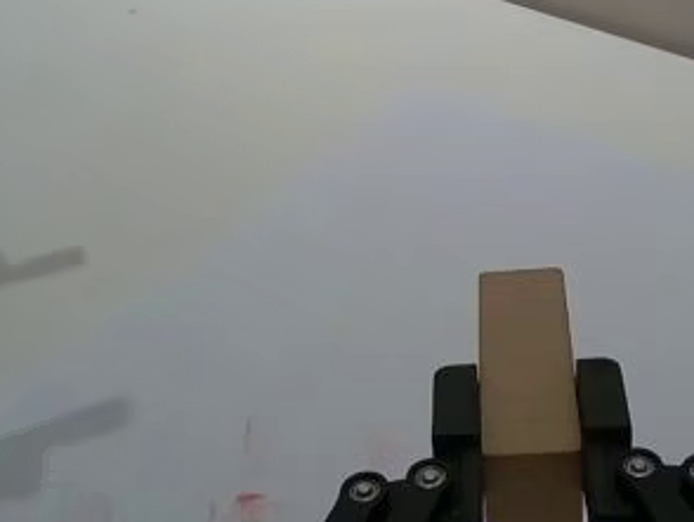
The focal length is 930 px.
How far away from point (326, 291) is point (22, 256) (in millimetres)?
115

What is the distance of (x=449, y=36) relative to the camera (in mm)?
500

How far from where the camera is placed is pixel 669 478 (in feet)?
0.481

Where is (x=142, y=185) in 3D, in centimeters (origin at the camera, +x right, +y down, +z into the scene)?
(-8.3, -3.2, 40.4)

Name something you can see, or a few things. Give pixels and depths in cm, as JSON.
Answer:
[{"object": "stamp", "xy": [522, 402], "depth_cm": 16.6}, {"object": "paper", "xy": [437, 225], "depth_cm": 37.9}]

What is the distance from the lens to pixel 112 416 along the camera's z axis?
1.015 ft

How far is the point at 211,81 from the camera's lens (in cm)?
47.1

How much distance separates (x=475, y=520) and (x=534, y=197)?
256 millimetres

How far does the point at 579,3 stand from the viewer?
50.5cm

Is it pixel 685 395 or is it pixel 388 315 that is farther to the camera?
pixel 388 315

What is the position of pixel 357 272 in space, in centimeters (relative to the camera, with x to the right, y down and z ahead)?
(0.5, 0.4, 35.7)

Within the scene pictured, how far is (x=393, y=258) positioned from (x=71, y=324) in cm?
11.5

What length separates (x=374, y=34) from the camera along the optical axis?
506mm

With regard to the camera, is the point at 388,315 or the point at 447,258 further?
the point at 447,258

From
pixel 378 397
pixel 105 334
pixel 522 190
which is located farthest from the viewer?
pixel 522 190

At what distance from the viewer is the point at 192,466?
0.294 m

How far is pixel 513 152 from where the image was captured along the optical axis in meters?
0.415

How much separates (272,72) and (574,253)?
0.196m
